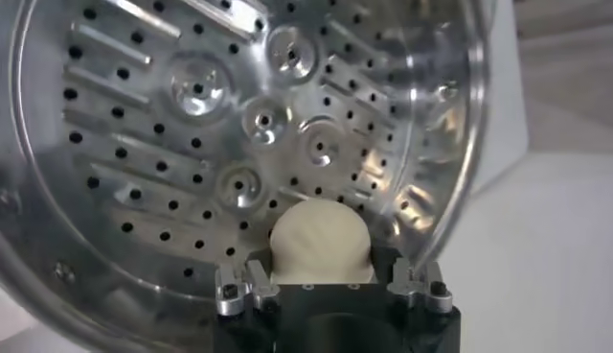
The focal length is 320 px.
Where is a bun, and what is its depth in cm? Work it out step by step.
Pixel: (319, 242)
Edge pixels: (270, 241), (370, 241)
Size in pixels = 370 - 270 = 100 px
Real size ~ 7.2 cm
Distance = focal length * real size / size in pixels = 320 * 7.2 / 100 = 23.0 cm
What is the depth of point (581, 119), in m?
0.672
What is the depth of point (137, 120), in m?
0.194
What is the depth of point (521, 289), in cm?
39.9
